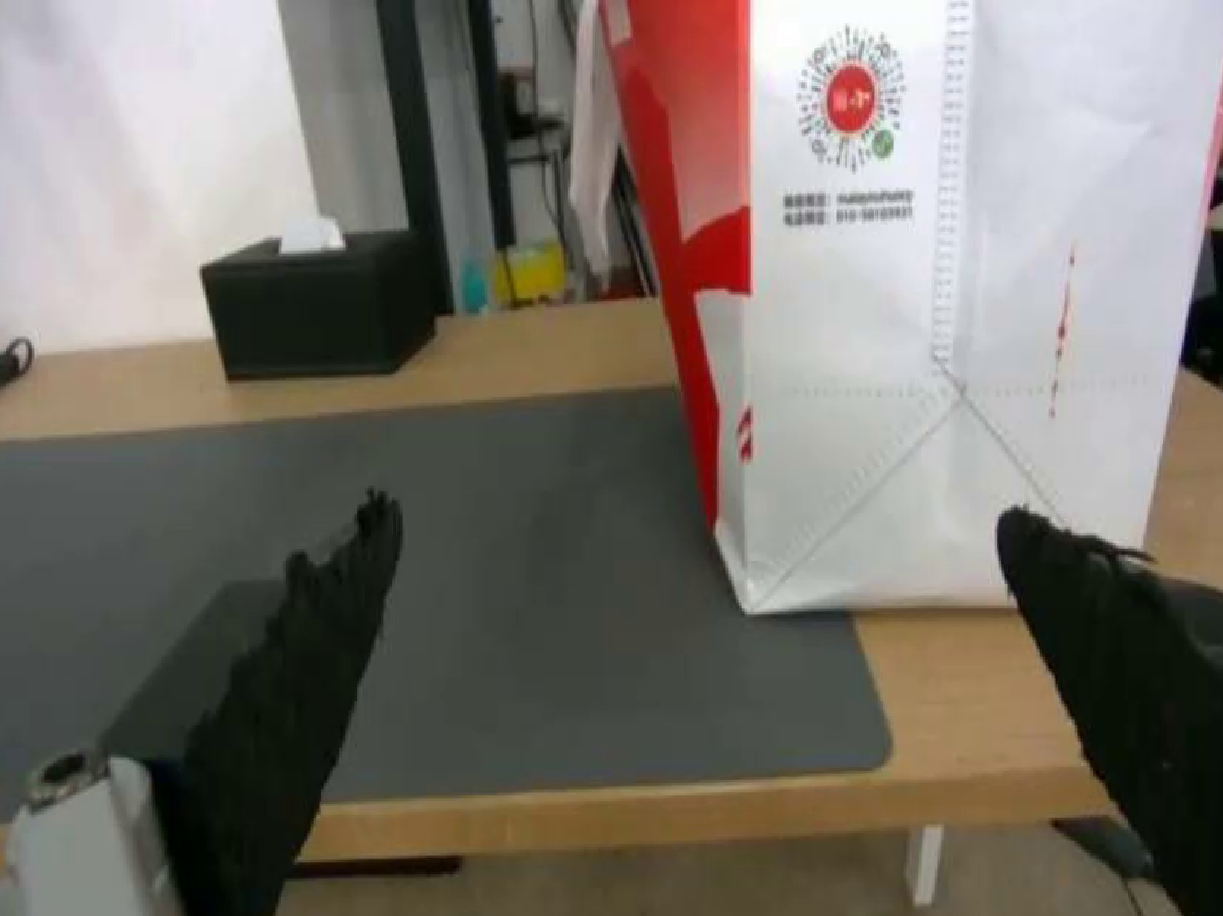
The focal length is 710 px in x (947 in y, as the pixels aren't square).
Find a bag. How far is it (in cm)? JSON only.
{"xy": [930, 292], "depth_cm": 33.6}
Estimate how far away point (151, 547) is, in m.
0.52
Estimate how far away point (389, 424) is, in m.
0.65
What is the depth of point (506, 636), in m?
0.42
